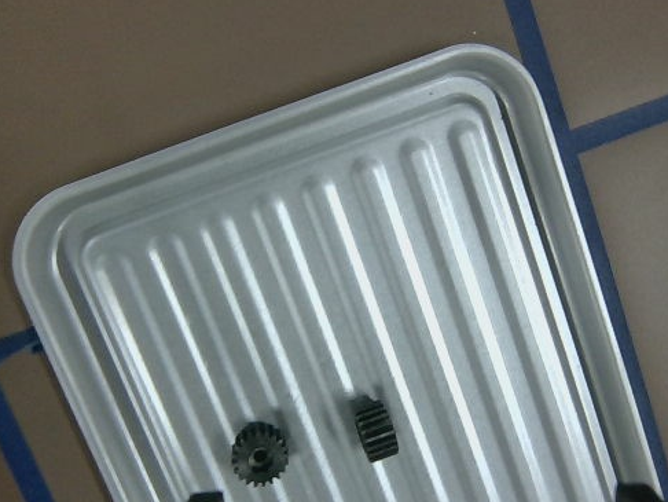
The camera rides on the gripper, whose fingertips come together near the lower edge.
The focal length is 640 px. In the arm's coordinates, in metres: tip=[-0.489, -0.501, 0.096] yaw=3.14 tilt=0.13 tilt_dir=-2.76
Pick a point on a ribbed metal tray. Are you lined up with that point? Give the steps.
Ribbed metal tray: at (373, 237)
Spot straight below the gripper: (373, 410)
Offset right in the image ≈ 0.003 m
Offset up in the image ≈ 0.065 m
Image right, in the arm's axes = (cos(yaw), sin(yaw)) = (cos(3.14), sin(3.14)) = (-1.000, 0.002)
Image up, in the arm's axes = (-sin(yaw), cos(yaw)) = (-0.002, -1.000)
Move = offset right × image right + offset up × image up = 0.003 × (-1.000, 0.002) + 0.065 × (-0.002, -1.000) = (-0.003, -0.065) m
Target = tip + move = (-0.489, -0.501) + (-0.003, -0.065) = (-0.492, -0.566) m
Length of the move = √((-0.003)² + (-0.065)²) = 0.065 m
Lined up (within 0.02 m)? 0.065 ≥ 0.02, so no
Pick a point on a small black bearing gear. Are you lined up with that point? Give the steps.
Small black bearing gear: at (375, 429)
Spot straight below the gripper: (373, 410)
Offset right in the image ≈ 0.000 m
Offset up in the image ≈ -0.006 m
Image right, in the arm's axes = (cos(yaw), sin(yaw)) = (cos(3.14), sin(3.14)) = (-1.000, 0.002)
Image up, in the arm's axes = (-sin(yaw), cos(yaw)) = (-0.002, -1.000)
Move = offset right × image right + offset up × image up = 0.000 × (-1.000, 0.002) + (-0.006) × (-0.002, -1.000) = (0.000, 0.006) m
Target = tip + move = (-0.489, -0.501) + (0.000, 0.006) = (-0.489, -0.495) m
Length of the move = √(0.000² + 0.006²) = 0.006 m
Lined up (within 0.02 m)? 0.006 < 0.02, so yes
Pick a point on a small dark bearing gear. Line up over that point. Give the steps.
Small dark bearing gear: at (260, 450)
Spot straight below the gripper: (373, 410)
Offset right in the image ≈ -0.043 m
Offset up in the image ≈ -0.014 m
Image right, in the arm's axes = (cos(yaw), sin(yaw)) = (cos(3.14), sin(3.14)) = (-1.000, 0.002)
Image up, in the arm's axes = (-sin(yaw), cos(yaw)) = (-0.002, -1.000)
Move = offset right × image right + offset up × image up = -0.043 × (-1.000, 0.002) + (-0.014) × (-0.002, -1.000) = (0.043, 0.014) m
Target = tip + move = (-0.489, -0.501) + (0.043, 0.014) = (-0.446, -0.487) m
Length of the move = √(0.043² + 0.014²) = 0.045 m
Lined up to begin with (within 0.02 m)? 0.045 ≥ 0.02, so no
